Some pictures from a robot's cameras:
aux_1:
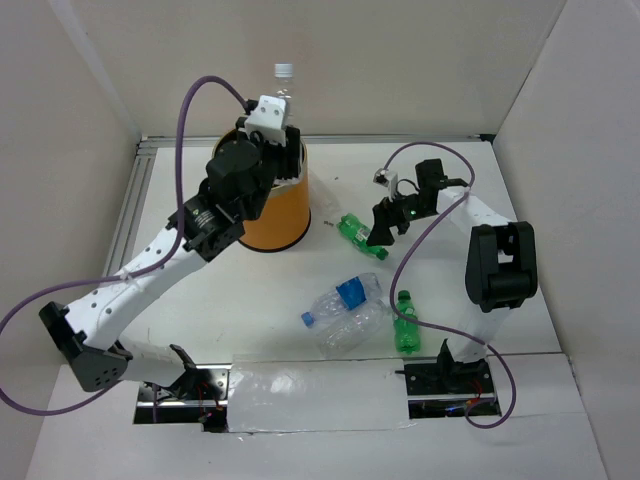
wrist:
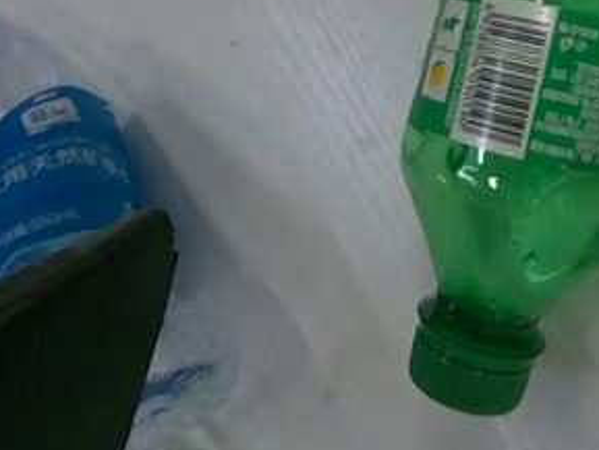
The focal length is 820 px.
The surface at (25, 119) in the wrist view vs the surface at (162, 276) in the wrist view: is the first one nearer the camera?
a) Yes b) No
b) No
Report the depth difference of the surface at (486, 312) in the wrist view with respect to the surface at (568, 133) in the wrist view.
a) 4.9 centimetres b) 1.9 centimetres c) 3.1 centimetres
c) 3.1 centimetres
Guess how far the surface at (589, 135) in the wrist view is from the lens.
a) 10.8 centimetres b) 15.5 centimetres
b) 15.5 centimetres
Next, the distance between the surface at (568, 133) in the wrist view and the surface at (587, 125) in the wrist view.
0.4 centimetres
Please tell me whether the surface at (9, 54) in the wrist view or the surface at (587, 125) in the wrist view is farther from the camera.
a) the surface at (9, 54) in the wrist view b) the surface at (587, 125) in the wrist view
a) the surface at (9, 54) in the wrist view
